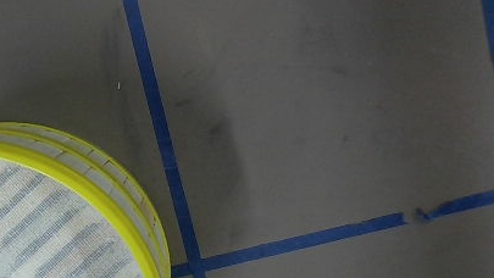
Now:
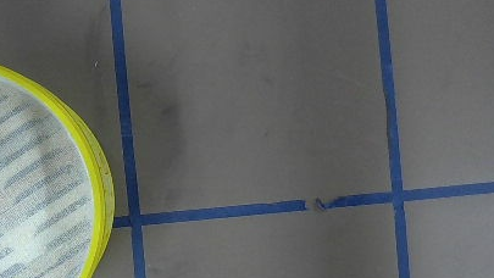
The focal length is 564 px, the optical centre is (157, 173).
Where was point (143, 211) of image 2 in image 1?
[204, 254]
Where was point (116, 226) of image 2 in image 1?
[175, 277]
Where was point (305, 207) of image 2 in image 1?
[404, 221]
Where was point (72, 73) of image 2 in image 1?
[91, 102]
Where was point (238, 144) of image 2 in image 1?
[311, 157]
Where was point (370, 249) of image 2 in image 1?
[489, 260]
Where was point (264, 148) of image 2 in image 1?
[344, 157]
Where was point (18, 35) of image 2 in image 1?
[17, 66]
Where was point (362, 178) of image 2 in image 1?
[473, 176]
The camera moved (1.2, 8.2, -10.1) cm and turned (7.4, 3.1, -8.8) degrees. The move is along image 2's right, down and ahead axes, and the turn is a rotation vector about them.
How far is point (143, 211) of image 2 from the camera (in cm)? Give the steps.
Same point in image 1: (204, 254)
Lens distortion: small
Corrected for the turn = (204, 254) rotated by (-7.4, -3.1, 8.8) degrees = (155, 334)
Shift in y = 334 - 211 = 123 px
Pixels from centre = 334 - 173 = 161 px
Depth = (focal length × move down - pixels from centre × move ahead) / shift = (564 × 8.2 - 161 × (-10.1)) / 123 = (4624.8 - (-1626.1)) / 123 = 6250.9 / 123 = 50.8 cm
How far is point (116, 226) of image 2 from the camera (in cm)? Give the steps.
Same point in image 1: (175, 277)
Lens distortion: small
Corrected for the turn = (175, 277) rotated by (-7.4, -3.1, 8.8) degrees = (122, 354)
Shift in y = 354 - 226 = 128 px
Pixels from centre = 354 - 173 = 181 px
Depth = (focal length × move down - pixels from centre × move ahead) / shift = (564 × 8.2 - 181 × (-10.1)) / 128 = (4624.8 - (-1828.1)) / 128 = 6452.9 / 128 = 50.4 cm
